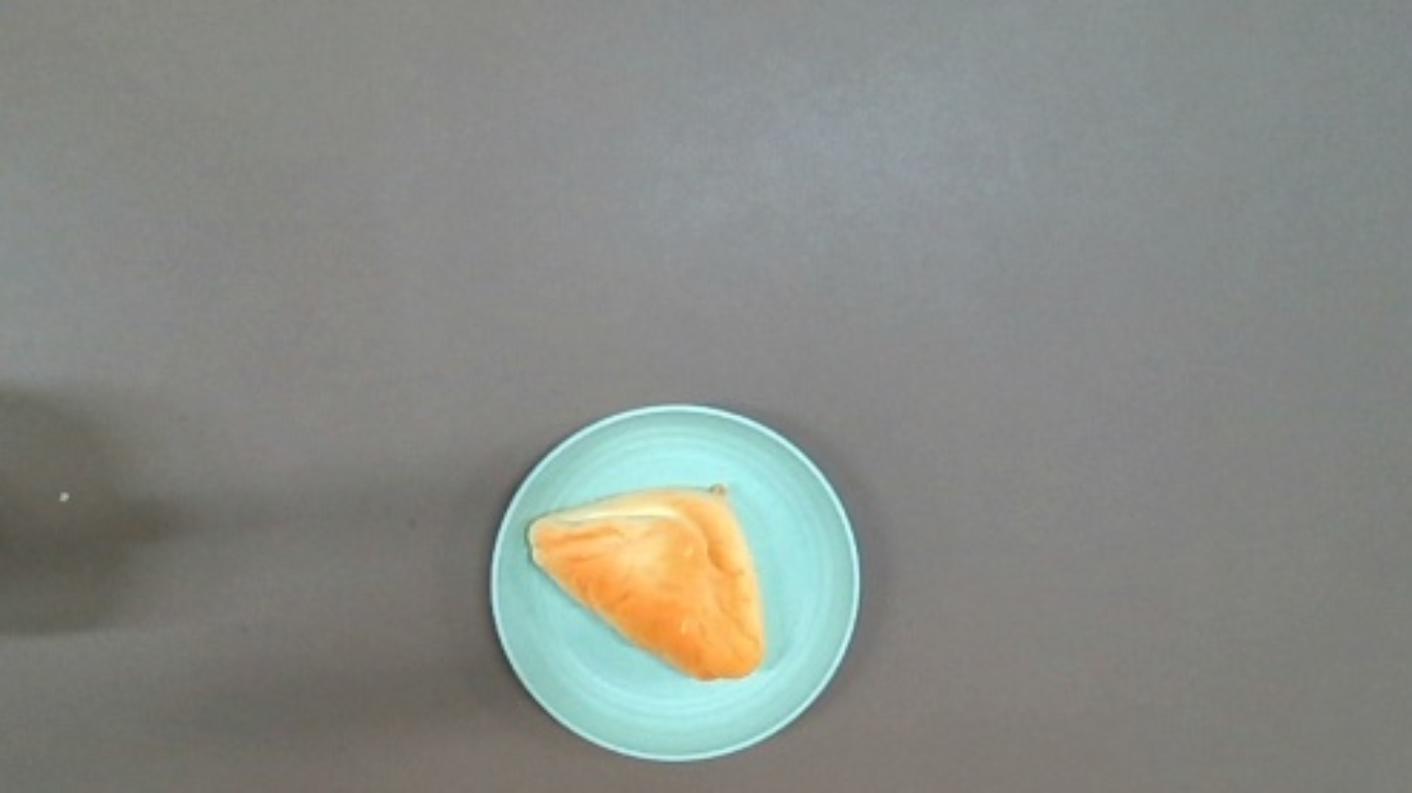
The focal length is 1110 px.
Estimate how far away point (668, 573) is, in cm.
57.2
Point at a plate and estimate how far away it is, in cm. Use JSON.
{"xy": [622, 697], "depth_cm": 62.4}
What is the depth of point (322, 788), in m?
0.647
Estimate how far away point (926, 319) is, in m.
0.587
